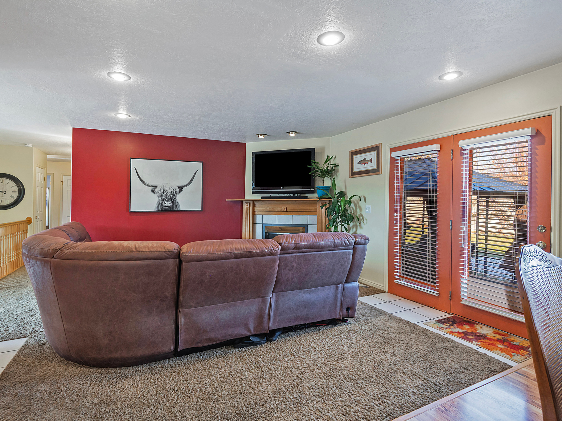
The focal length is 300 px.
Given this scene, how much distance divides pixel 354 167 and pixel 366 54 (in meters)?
2.50

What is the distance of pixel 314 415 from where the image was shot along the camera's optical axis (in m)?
1.64

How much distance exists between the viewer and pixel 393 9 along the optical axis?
70.2 inches

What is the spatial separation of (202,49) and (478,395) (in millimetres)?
2547

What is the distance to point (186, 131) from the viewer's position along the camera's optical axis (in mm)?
4882

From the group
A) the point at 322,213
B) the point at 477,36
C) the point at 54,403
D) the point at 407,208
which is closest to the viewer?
the point at 54,403

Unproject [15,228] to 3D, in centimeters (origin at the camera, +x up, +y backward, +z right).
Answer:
(-33, -543, -478)

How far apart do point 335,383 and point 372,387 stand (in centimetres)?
23

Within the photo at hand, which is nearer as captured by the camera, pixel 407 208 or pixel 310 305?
pixel 310 305

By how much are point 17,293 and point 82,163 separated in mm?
1998

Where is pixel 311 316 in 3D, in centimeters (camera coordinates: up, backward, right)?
(-94, -269, 27)

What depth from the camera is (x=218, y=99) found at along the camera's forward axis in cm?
337

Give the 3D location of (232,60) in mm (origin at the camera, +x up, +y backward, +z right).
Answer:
(1210, -2438, -386)

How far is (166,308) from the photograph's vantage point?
2090 mm

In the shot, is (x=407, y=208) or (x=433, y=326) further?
(x=407, y=208)

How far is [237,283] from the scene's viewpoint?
87.4 inches

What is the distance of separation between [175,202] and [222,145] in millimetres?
1341

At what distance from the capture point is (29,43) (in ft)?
7.03

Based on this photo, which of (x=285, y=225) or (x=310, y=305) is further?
(x=285, y=225)

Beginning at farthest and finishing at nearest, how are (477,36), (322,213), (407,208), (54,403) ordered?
(322,213), (407,208), (477,36), (54,403)

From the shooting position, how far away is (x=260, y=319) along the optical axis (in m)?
2.43

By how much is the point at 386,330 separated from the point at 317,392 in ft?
3.91

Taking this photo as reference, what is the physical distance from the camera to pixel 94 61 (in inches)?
95.8
